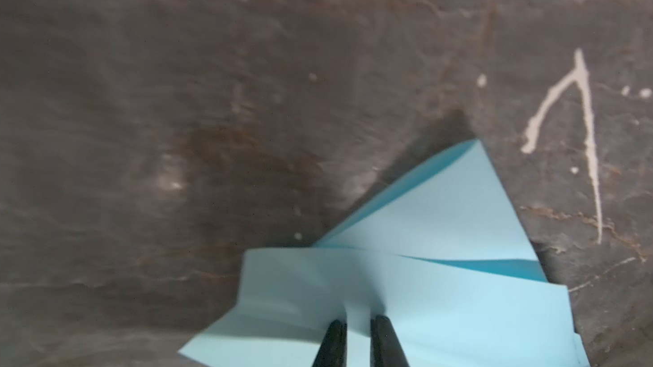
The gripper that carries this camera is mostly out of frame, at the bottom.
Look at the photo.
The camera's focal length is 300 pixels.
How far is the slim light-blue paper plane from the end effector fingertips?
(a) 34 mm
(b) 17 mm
(a)
